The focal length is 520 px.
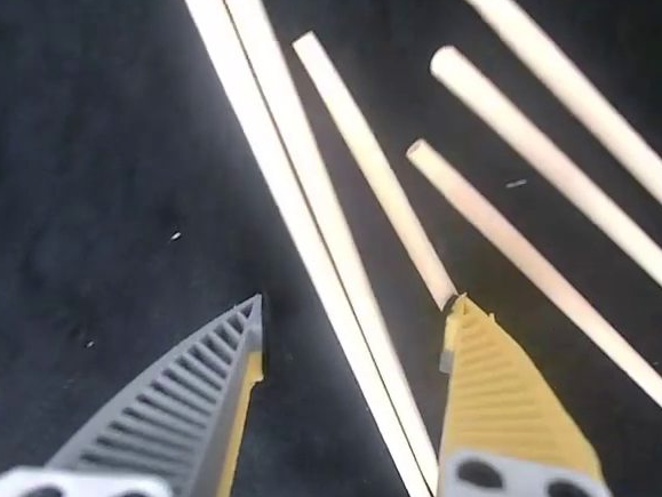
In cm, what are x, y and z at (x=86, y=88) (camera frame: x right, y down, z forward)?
(-4.7, -3.1, 9.8)

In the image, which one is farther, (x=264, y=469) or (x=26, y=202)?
(x=264, y=469)

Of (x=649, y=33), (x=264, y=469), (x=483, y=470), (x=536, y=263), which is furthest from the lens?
(x=264, y=469)

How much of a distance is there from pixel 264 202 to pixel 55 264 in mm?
50

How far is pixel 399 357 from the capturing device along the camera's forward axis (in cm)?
13.7

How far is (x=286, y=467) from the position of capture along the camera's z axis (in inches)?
6.09

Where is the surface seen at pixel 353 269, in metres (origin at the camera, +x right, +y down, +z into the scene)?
(0.005, 0.005, 0.123)

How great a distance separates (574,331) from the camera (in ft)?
0.443

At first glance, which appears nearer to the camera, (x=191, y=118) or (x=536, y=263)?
(x=191, y=118)

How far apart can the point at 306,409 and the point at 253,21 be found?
99 mm

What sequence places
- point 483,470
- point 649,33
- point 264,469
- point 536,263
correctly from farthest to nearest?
1. point 264,469
2. point 536,263
3. point 649,33
4. point 483,470

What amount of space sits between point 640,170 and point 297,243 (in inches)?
3.02

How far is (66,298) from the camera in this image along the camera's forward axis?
0.397 ft

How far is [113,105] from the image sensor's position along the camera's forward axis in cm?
10.0

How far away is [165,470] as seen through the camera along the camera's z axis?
0.262 ft

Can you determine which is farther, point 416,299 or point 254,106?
point 416,299

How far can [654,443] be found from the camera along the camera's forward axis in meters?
0.156

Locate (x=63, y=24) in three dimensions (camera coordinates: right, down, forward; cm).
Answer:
(-4.8, -4.1, 9.3)

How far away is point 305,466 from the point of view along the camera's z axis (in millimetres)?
155

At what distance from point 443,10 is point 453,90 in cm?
1.5

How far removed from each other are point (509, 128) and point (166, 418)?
3.43 inches

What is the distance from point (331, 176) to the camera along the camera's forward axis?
11.2 cm

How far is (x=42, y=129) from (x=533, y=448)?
10.6 cm
